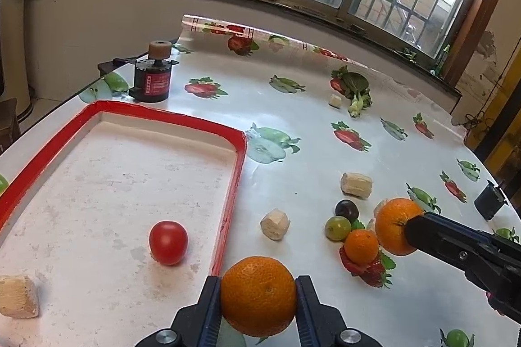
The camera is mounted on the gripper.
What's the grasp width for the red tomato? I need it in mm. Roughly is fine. My estimate is 31 millimetres.
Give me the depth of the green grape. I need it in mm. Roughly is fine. The camera is 273 millimetres from the green grape.
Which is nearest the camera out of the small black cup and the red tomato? The nearer one is the red tomato.
